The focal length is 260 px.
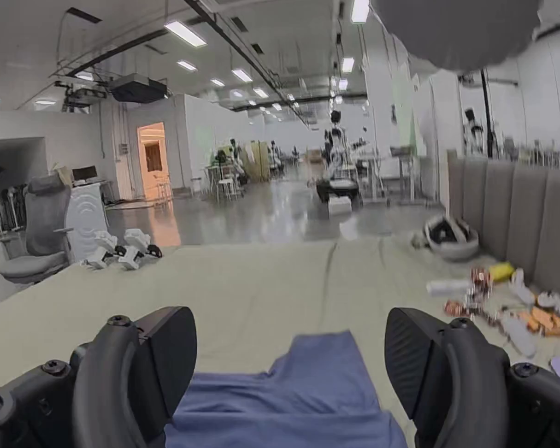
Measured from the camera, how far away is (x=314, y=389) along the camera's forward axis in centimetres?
43.1

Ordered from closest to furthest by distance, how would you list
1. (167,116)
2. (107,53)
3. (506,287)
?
(506,287)
(107,53)
(167,116)

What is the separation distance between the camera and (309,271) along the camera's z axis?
0.96 metres

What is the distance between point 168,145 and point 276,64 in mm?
4580

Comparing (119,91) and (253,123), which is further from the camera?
(253,123)

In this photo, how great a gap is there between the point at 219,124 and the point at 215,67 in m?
1.92

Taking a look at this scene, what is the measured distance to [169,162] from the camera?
724.9cm

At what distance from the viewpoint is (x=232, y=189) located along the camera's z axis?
6.19 metres

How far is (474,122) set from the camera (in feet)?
12.70

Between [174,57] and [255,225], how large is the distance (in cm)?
686.5

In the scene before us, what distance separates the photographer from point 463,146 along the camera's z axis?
2.25 meters

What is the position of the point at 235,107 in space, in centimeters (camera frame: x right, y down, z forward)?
(-145.3, -369.2, 772.0)

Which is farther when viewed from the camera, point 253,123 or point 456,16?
point 253,123

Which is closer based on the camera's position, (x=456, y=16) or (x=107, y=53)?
(x=456, y=16)

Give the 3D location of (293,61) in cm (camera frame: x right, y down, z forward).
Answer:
(42.3, -549.1, 775.3)

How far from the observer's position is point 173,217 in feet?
15.78

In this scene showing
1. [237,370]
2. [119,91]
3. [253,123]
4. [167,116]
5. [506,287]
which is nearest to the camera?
[237,370]

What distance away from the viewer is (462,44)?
815 millimetres

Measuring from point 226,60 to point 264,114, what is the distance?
219.2cm

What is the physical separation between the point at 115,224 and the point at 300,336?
5292 millimetres

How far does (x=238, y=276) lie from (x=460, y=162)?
41.46 inches

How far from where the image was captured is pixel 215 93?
7502 mm

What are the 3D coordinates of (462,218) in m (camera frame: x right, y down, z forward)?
(0.799, -0.009, 0.967)
